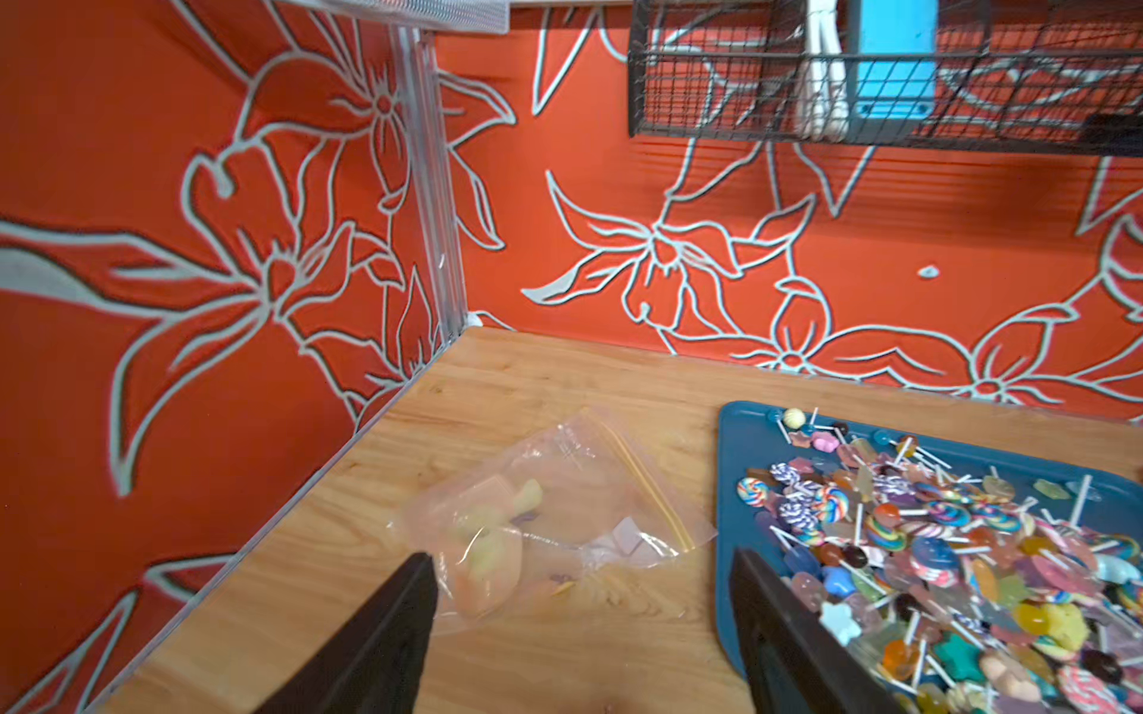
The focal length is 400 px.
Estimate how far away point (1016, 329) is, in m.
0.474
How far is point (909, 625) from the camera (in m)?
0.254
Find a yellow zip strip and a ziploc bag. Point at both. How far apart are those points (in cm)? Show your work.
Yellow zip strip: pixel (680, 529), depth ≈ 31.2 cm
Ziploc bag: pixel (569, 507), depth ≈ 33.9 cm
Gap across the image ≈ 8.8 cm
Depth gap = 33.9 - 31.2 = 2.7 cm
Distance = sqrt(gap across the image^2 + depth gap^2) = sqrt(8.8^2 + 2.7^2) = 9.2 cm
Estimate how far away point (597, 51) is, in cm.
43.8
